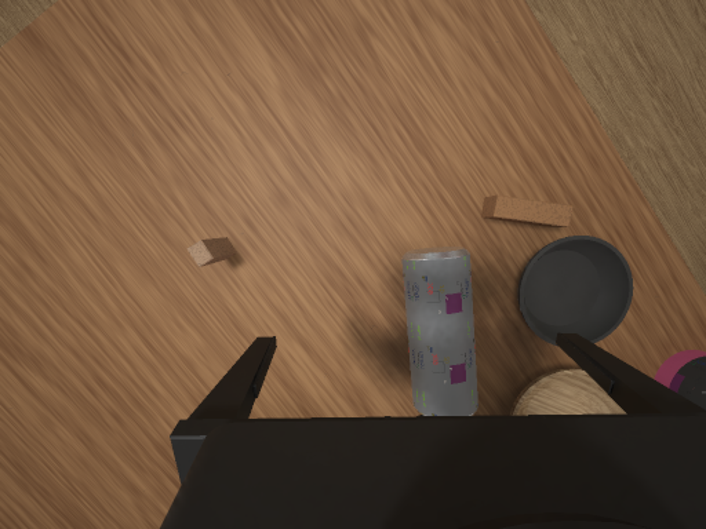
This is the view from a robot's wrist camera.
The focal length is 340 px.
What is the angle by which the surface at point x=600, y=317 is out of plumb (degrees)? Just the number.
32
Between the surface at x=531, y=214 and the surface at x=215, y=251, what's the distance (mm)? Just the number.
247
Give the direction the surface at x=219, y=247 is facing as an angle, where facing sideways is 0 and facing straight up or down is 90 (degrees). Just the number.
0
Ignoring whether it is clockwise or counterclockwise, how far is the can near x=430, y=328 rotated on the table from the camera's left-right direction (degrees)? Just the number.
85
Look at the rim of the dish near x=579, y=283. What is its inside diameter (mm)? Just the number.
88
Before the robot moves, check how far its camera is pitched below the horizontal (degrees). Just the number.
83
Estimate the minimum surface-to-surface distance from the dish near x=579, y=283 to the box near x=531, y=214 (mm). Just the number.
7
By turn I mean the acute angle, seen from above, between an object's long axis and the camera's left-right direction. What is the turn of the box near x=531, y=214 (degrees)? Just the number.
8
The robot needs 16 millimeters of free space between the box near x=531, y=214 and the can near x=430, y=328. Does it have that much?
Yes.
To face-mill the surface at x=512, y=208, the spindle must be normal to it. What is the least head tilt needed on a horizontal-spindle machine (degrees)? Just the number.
90
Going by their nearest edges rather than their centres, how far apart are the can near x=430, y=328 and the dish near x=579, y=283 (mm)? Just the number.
41
